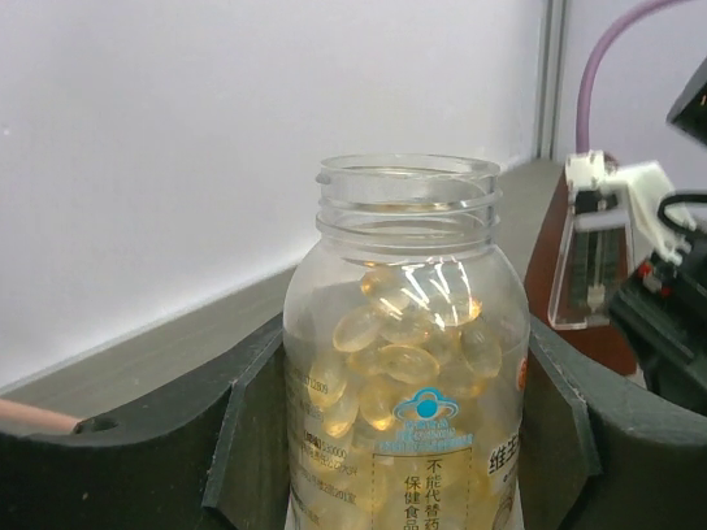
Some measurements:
Point [116, 74] — depth? A rough figure will do. Don't use digits.
Answer:
five hundred forty-six millimetres
Find the depth of point [393, 466]. A rough figure will do. Don't use digits.
Answer:
ninety-eight millimetres
Between point [412, 113] and point [662, 342], what's closest to the camera?
Answer:
point [662, 342]
How far do you reckon point [192, 512] is from point [393, 466]? A rough figure will do. Don't use digits.
Answer:
thirty-six millimetres
How far into the scene is point [192, 512], counting from the camera? A rough figure will do. Don't use digits.
Answer:
seventy-five millimetres
